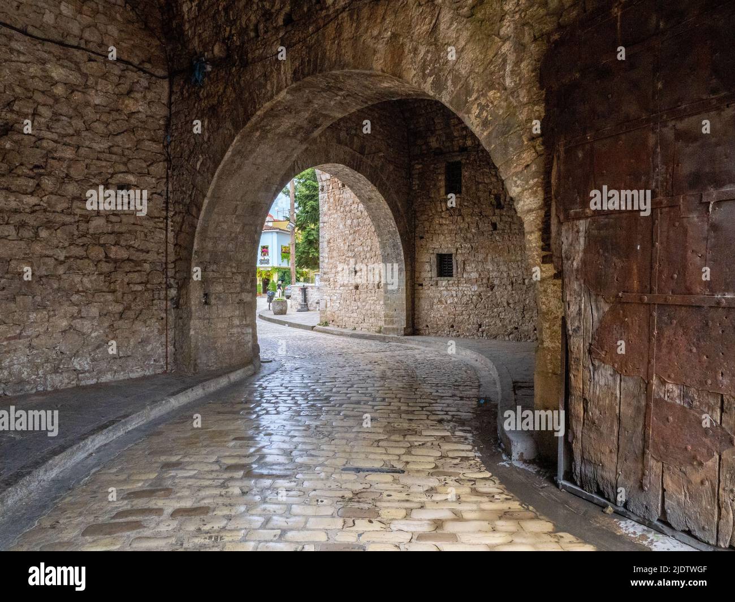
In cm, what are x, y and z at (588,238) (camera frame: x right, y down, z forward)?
(142, -40, 310)

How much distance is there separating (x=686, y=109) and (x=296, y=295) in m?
19.3

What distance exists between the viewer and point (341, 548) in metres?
2.61

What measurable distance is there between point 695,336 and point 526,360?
5.50m

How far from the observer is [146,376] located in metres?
6.55

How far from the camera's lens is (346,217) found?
13.3 m

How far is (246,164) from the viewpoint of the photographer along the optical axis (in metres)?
6.45

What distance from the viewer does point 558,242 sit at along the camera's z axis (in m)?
3.37

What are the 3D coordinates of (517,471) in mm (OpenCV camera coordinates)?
(1148, 1301, 3688)

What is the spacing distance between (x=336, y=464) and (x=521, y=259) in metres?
8.03

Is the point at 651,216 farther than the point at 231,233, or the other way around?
the point at 231,233

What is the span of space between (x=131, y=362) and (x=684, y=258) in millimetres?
6308

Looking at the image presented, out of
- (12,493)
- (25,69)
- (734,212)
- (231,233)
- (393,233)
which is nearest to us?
(734,212)

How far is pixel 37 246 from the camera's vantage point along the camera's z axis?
5.65 metres

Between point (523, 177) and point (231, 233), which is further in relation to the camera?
point (231, 233)

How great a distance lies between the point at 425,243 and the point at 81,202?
773 centimetres

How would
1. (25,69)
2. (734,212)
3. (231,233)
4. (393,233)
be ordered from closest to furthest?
1. (734,212)
2. (25,69)
3. (231,233)
4. (393,233)

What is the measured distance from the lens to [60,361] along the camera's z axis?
19.1 ft

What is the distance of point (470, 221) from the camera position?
1135 centimetres

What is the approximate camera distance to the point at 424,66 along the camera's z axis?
164 inches

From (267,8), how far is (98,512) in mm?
5243

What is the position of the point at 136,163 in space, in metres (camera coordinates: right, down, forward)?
(-3.10, -1.84, 6.48)
